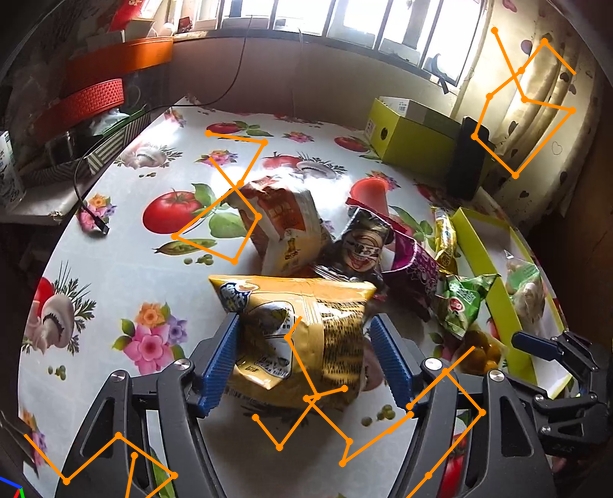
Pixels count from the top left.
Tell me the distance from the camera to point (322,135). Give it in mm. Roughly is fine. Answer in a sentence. Seen from the camera, point (322,135) lies at a depth of 422 millimetres.
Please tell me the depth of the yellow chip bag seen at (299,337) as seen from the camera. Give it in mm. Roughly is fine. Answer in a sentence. The camera's distance to the yellow chip bag seen at (299,337) comes out to 102 millimetres.
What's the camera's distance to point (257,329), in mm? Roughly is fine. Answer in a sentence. In this image, the depth of point (257,329) is roughly 110 millimetres.
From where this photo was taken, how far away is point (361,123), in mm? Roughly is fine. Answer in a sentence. In this image, the depth of point (361,123) is roughly 569 millimetres.
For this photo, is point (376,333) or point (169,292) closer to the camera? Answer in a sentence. Weighing point (376,333) against point (169,292) for camera distance, the nearer is point (376,333).
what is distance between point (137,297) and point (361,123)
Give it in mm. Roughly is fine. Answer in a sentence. The direct distance between point (137,297) and point (361,123) works out to 654 millimetres.
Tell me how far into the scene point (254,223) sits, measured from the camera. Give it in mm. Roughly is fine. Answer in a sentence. The scene depth at point (254,223) is 175 millimetres.
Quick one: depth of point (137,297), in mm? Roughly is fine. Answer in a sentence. Looking through the camera, point (137,297) is about 146 millimetres away.
